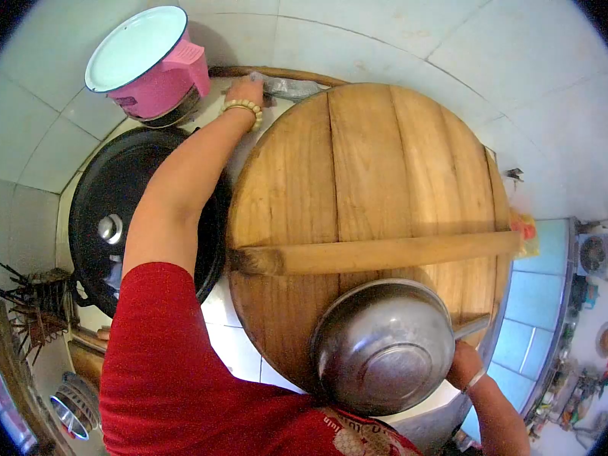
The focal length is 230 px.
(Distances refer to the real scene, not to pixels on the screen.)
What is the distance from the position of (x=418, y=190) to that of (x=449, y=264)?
5.70 inches

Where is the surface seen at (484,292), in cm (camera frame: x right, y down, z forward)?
(39.7, 13.8, 38.3)

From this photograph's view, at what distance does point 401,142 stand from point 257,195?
0.254 m

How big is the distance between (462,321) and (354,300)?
0.292m

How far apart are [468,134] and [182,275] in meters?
0.575

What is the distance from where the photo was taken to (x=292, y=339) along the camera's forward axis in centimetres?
30.4

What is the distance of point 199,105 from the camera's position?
0.418 m

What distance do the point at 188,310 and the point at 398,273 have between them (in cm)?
30.3

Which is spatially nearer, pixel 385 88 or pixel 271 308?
pixel 271 308

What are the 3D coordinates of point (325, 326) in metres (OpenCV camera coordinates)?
(0.028, 0.130, 0.288)

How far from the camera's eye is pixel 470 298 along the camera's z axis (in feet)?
1.226

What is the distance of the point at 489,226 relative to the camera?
1.278 ft

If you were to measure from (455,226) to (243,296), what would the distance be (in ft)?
1.257

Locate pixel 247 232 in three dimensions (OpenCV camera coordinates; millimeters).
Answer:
(-74, 6, 302)

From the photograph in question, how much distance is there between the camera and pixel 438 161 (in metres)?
0.367

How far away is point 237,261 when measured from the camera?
0.301 m

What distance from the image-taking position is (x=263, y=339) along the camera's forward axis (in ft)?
0.991

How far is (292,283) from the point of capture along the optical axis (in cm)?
31.4

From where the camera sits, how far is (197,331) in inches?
7.88
